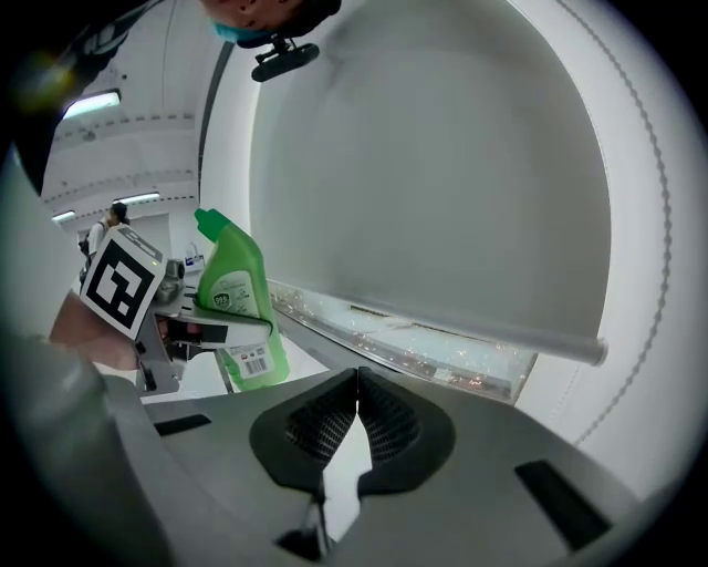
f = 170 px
which is nearer, the white roller blind seen at (443, 200) or pixel (246, 351)
Answer:
white roller blind seen at (443, 200)
What's the camera's distance to pixel (329, 360), in cm? Just the number.
Answer:
49.6
How far is pixel (483, 188) from me, looking through this camera, in cm? Just the number.
Answer:
10.2
